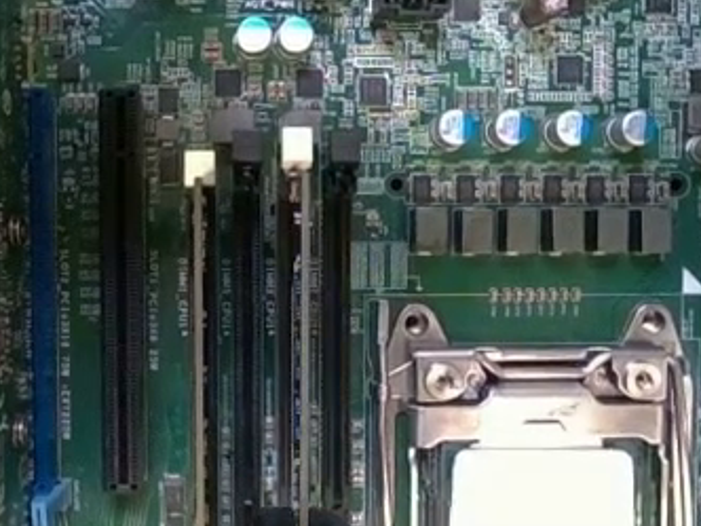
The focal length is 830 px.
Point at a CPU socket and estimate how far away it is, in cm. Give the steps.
Position in the image: (541, 480)
Endpoints: (379, 480), (691, 480)
Size in pixels = 691 - 379 = 312 px
Actual size ≈ 7.3 cm
Depth = focal length × actual size / size in pixels = 830 × 7.3 / 312 = 19.4 cm
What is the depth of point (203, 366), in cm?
18.6
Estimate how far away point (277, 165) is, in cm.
18.6
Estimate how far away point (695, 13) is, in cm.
19.3
